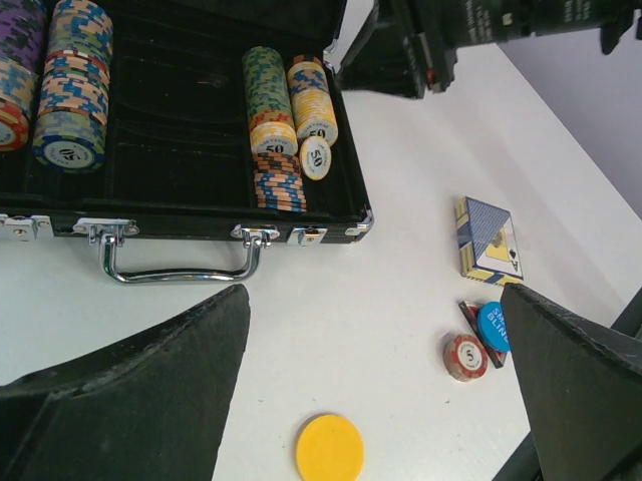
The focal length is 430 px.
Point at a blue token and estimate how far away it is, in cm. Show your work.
Pixel: (492, 320)
Opposite edges: (487, 304), (496, 350)
Size in pixels = √((496 - 487)² + (350 - 304)²) = 47 px
True size ≈ 4.4 cm
Distance = focal length × true size / size in pixels = 430 × 4.4 / 47 = 40.3 cm
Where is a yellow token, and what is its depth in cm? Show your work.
Pixel: (329, 448)
Opposite edges: (297, 447), (362, 447)
Size in pixels = 362 - 297 = 65 px
True size ≈ 4.7 cm
Distance = focal length × true size / size in pixels = 430 × 4.7 / 65 = 31.1 cm
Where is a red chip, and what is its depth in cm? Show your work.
Pixel: (464, 356)
Opposite edges: (456, 337), (473, 377)
Size in pixels = √((473 - 456)² + (377 - 337)²) = 43 px
True size ≈ 3.7 cm
Distance = focal length × true size / size in pixels = 430 × 3.7 / 43 = 37.0 cm
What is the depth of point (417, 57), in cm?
30.1
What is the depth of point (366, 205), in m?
0.378
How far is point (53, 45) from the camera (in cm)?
30.6
